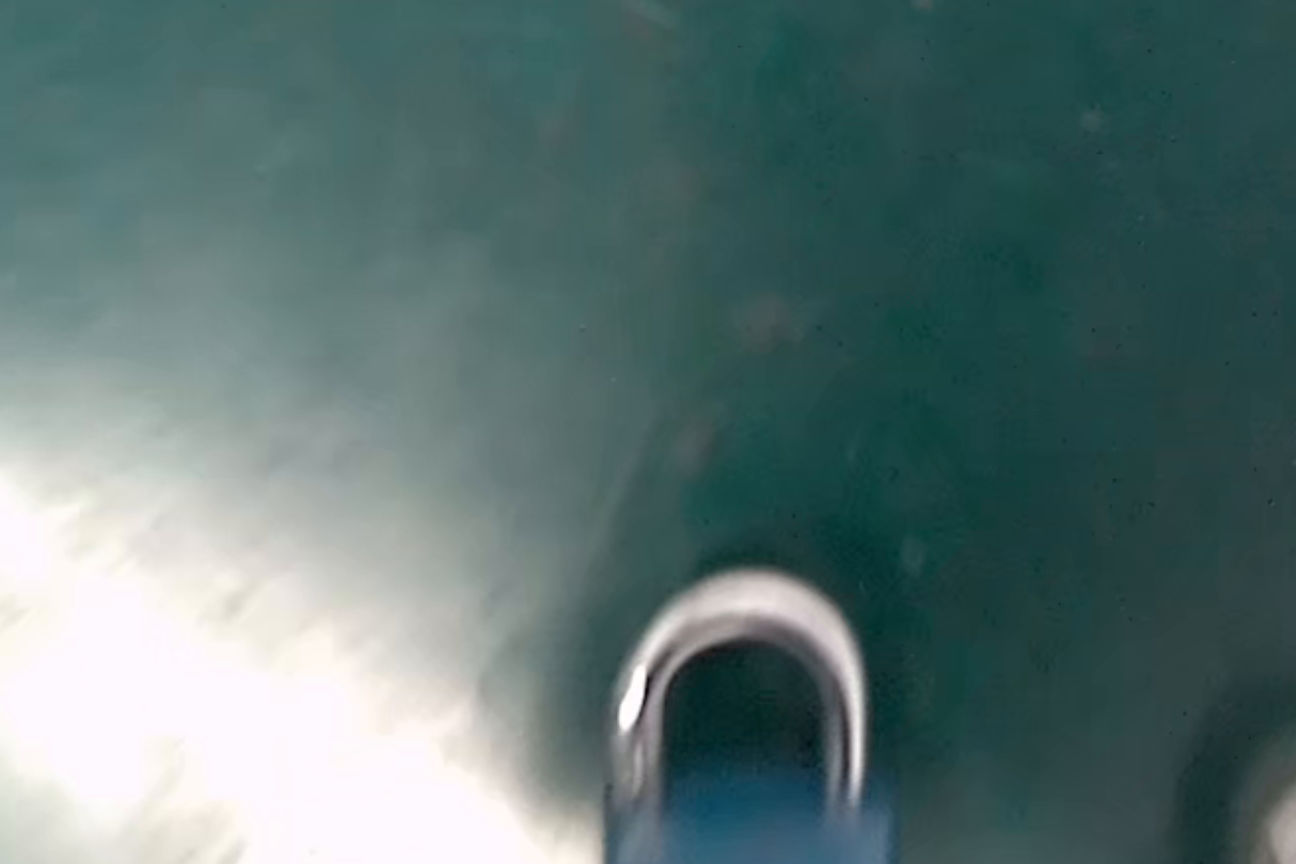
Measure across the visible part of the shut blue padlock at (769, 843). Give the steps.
True size ≈ 2.4 cm
Edges: (603, 840), (894, 847)
Apparent size = √((894 - 603)² + (847 - 840)²) = 291 px
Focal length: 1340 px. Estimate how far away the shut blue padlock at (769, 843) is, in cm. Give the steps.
Depth = focal length · true size / apparent size = 1340 · 2.4 / 291 = 11.1 cm
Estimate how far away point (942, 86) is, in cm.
10.8
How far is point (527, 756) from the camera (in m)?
0.120
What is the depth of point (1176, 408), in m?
0.112
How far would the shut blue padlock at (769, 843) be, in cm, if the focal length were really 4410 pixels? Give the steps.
Depth = focal length · true size / apparent size = 4410 · 2.4 / 291 = 36.4 cm
